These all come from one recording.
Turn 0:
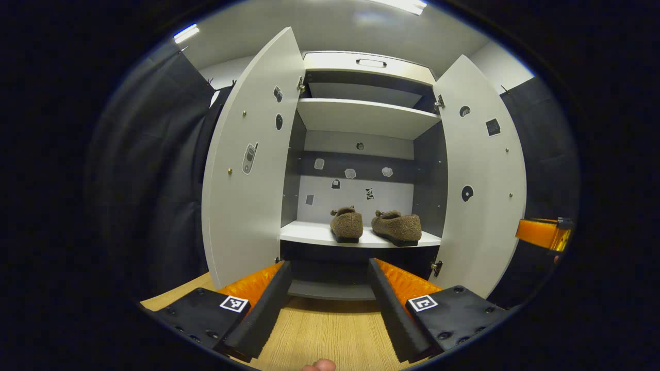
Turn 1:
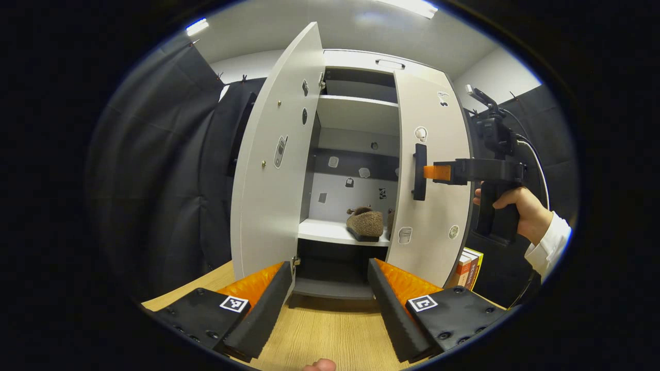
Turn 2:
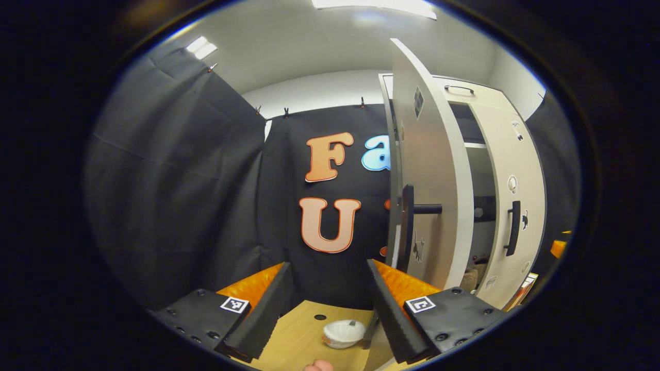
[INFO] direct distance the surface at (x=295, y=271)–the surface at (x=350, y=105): 1.289 meters.
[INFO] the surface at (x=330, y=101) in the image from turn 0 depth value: 0.473 meters.
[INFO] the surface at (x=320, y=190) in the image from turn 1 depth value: 0.727 meters.
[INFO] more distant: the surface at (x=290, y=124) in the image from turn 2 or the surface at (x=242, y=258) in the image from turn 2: The surface at (x=290, y=124) in the image from turn 2.
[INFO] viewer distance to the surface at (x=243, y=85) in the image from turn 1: 0.926 meters.
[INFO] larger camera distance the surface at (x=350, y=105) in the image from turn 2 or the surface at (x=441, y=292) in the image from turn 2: The surface at (x=350, y=105) in the image from turn 2.
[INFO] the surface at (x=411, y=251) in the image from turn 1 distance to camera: 0.378 meters.
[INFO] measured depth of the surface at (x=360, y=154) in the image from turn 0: 0.712 meters.
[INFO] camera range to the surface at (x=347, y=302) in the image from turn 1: 0.518 meters.
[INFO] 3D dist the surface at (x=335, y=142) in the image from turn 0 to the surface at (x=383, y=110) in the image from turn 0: 0.291 meters.
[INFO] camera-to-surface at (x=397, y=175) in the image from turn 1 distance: 0.697 meters.
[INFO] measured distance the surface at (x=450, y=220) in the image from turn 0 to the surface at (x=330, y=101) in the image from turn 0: 0.561 meters.
